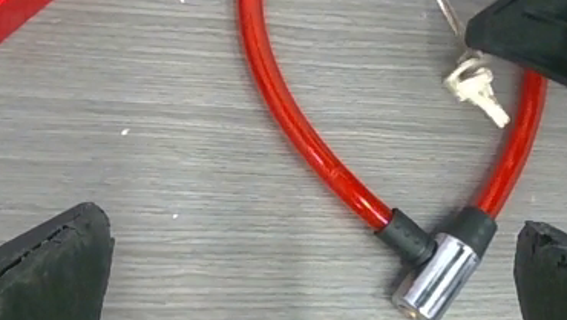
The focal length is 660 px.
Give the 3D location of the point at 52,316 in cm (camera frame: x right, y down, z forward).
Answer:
(-4.0, 2.7, 11.9)

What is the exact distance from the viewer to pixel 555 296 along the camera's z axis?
121 millimetres

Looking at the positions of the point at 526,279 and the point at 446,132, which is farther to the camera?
the point at 446,132

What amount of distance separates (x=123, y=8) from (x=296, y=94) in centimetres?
9.4

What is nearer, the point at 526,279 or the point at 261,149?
the point at 526,279

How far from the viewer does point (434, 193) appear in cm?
33.7

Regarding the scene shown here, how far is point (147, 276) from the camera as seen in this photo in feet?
0.996

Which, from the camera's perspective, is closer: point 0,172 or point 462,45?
point 0,172

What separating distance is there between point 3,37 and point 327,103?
0.154 metres

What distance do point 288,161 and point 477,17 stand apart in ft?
0.368

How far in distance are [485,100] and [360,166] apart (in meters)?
0.079

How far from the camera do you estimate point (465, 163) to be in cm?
34.3

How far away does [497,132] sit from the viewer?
35.0 centimetres

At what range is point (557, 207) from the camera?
34.8 cm

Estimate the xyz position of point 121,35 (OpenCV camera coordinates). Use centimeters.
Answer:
(-7.7, -6.0, 32.3)

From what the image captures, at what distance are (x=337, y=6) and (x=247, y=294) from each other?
0.155 metres

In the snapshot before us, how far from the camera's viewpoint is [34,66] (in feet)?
1.026

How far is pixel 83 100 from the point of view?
1.031ft

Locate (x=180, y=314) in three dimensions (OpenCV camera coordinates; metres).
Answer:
(-0.046, 0.070, 0.303)

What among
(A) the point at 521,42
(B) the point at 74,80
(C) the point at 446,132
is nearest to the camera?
(A) the point at 521,42

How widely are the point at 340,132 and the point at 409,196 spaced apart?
4.8 centimetres

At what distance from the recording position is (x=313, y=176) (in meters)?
0.327

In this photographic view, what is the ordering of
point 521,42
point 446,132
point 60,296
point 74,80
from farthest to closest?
point 446,132
point 74,80
point 521,42
point 60,296
